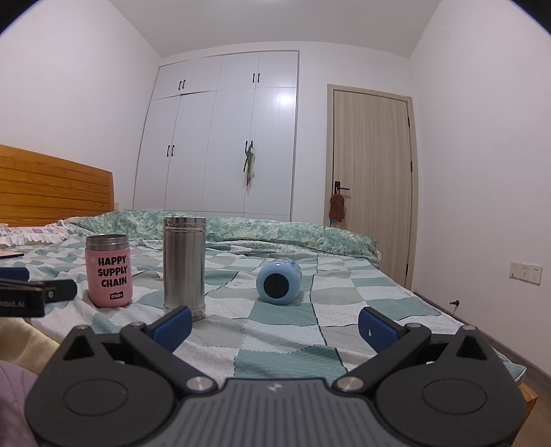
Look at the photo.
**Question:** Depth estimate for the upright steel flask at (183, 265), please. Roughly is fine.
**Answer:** 0.33 m

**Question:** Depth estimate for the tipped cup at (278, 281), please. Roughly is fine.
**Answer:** 0.45 m

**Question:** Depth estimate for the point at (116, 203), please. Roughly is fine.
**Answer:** 2.19 m

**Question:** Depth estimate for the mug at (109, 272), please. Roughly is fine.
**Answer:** 0.33 m

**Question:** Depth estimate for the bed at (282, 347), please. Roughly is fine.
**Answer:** 0.27 m

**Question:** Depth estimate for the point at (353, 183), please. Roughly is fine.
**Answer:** 2.29 m

